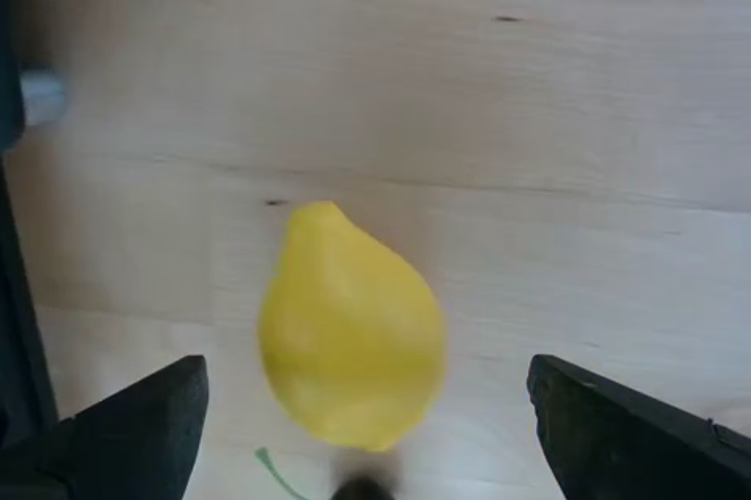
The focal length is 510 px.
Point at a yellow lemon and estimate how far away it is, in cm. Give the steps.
Pixel: (353, 326)
Edges: (273, 279), (430, 404)
Size in pixels = √((430 − 273)² + (404 − 279)²) = 201 px
Physical size ≈ 4.8 cm
Distance from the camera = focal length × physical size ÷ size in pixels = 510 × 4.8 ÷ 201 = 12.2 cm
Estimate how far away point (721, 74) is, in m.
0.105
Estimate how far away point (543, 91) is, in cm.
11.2
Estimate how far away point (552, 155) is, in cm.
11.7
